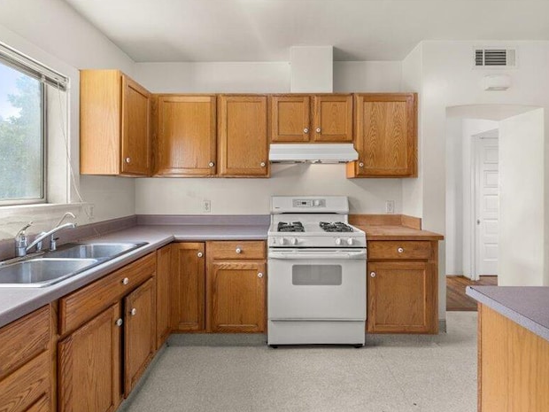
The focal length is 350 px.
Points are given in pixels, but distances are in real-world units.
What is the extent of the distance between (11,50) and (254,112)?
1.71 meters

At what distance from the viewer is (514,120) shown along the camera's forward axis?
3.34 metres

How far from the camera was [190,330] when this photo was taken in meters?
2.76

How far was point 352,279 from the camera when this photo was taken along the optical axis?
2.68 m

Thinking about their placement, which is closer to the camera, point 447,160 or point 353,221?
point 353,221

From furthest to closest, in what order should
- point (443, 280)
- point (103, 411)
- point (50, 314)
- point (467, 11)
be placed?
1. point (443, 280)
2. point (467, 11)
3. point (103, 411)
4. point (50, 314)

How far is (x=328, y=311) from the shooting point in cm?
267

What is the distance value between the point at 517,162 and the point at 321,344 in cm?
252

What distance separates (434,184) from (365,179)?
0.64 m

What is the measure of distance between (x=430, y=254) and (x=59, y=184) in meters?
2.77

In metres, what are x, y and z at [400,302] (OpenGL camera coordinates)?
(1.00, -0.76, -2.73)

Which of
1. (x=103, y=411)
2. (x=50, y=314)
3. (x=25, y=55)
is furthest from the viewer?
(x=25, y=55)

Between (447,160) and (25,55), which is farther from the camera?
(447,160)

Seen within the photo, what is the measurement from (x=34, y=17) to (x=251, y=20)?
4.59ft

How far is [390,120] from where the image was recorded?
3047 mm

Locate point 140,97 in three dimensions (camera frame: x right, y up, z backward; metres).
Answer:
(-1.08, 0.87, -2.82)

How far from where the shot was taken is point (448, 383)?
2.24 metres

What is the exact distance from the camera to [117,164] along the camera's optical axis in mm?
2484

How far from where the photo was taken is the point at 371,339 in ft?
9.10

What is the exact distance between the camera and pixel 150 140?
3.07 meters

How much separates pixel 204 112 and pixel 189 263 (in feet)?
4.35

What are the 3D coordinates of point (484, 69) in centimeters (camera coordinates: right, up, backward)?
(183, 119, -301)

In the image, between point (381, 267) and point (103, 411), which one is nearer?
point (103, 411)
